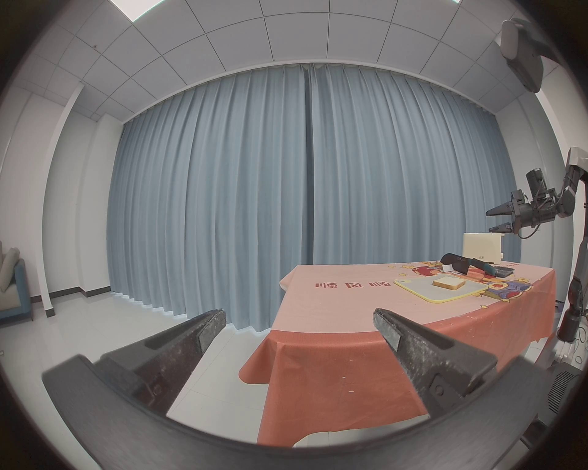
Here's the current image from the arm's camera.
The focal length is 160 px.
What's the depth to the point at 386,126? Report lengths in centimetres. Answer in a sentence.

The depth is 118.8cm.

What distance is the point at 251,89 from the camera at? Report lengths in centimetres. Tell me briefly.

About 131.1cm from the camera.

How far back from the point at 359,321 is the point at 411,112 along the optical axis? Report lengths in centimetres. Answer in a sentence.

Depth difference is 90.2cm.

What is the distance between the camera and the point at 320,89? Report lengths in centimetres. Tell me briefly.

Estimated at 124.4cm.

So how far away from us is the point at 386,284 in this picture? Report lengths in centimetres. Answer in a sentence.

The camera is 43.3cm from the point at 386,284.

